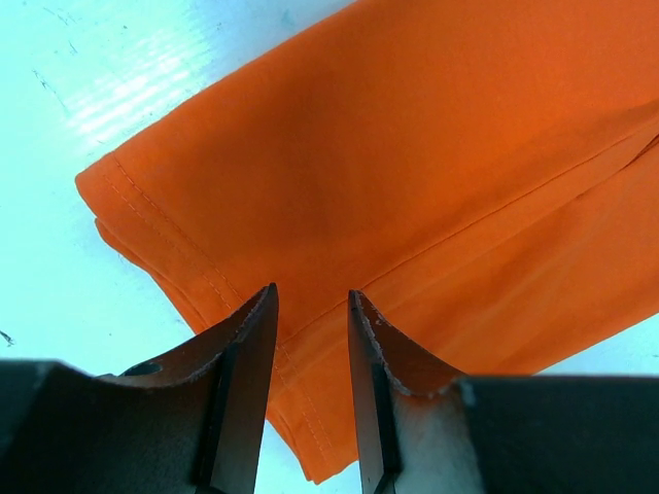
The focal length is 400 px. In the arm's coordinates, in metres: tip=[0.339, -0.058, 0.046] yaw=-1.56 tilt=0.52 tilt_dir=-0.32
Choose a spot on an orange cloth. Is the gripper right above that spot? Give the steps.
Orange cloth: at (447, 159)
Going straight down, the gripper lands at: (302, 263)
Offset right in the picture ≈ 0.062 m
Offset up in the picture ≈ 0.044 m
Picture right, in the arm's axes = (cos(yaw), sin(yaw)) = (cos(-1.56), sin(-1.56)) = (0.011, -1.000)
Picture up, in the arm's axes = (-sin(yaw), cos(yaw)) = (1.000, 0.011)
Move = offset right × picture right + offset up × picture up = 0.062 × (0.011, -1.000) + 0.044 × (1.000, 0.011) = (0.045, -0.062) m
New position = tip + move = (0.339, -0.058) + (0.045, -0.062) = (0.384, -0.120) m
Distance to move = √(0.045² + (-0.062)²) = 0.077 m
Lined up (within 0.02 m)? 0.077 ≥ 0.02, so no
